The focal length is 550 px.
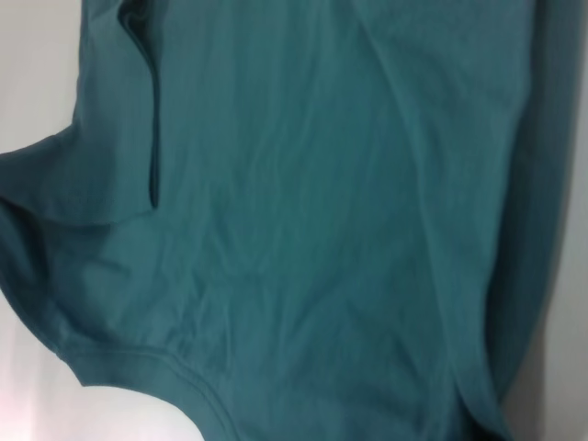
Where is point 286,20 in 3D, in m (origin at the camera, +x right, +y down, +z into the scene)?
(-0.007, -0.112, 0.311)

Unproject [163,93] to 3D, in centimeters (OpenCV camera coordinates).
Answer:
(-9.6, -9.2, 39.7)

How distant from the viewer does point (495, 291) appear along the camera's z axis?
22.8cm

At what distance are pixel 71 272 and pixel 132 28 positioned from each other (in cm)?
19.9

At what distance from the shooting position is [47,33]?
0.60m

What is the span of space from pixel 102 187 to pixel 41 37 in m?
0.28

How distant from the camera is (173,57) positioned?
394 millimetres

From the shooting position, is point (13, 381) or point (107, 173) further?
point (13, 381)

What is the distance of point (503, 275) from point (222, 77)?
210 mm

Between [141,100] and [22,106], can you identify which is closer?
[141,100]

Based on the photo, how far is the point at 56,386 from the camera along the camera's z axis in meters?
0.48

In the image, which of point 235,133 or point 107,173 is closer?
point 235,133

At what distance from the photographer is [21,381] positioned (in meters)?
0.54

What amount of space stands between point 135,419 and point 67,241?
0.530ft

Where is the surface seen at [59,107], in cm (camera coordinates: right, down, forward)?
(-23.4, -11.2, 54.8)

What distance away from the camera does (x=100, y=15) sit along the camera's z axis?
0.47 meters

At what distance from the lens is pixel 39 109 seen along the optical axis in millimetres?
592

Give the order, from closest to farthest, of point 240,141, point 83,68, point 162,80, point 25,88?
point 240,141 < point 162,80 < point 83,68 < point 25,88

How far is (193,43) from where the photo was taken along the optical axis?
37.7 cm

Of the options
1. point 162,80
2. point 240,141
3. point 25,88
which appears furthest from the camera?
point 25,88

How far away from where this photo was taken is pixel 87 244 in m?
0.45

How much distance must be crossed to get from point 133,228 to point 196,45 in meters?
0.14

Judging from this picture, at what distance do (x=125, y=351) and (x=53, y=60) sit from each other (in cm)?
34.1
